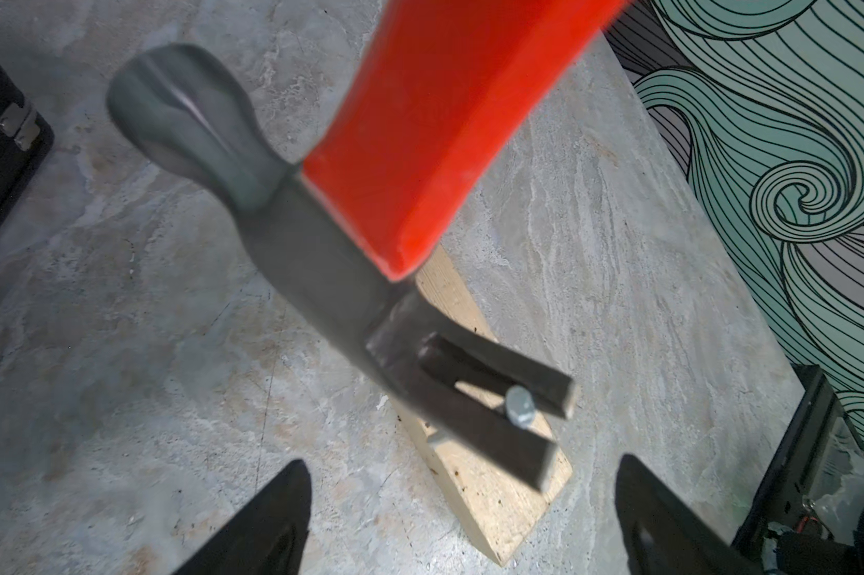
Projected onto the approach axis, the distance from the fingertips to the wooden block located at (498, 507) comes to 0.07 m.
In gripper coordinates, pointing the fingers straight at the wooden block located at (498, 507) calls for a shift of 0.02 m right and 0.13 m down.
